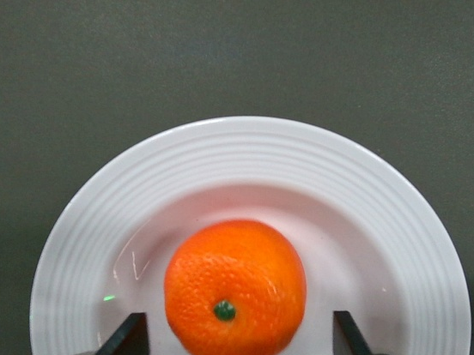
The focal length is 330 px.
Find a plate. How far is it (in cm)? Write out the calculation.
Pixel: (375, 249)
Endpoints: (39, 264), (459, 264)
Size in the image = 459 - 39 = 420 px
Real size ~ 21.2 cm
Distance = focal length * real size / size in the image = 330 * 21.2 / 420 = 16.7 cm
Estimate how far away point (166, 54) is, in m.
0.181
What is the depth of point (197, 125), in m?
0.157
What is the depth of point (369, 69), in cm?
17.8
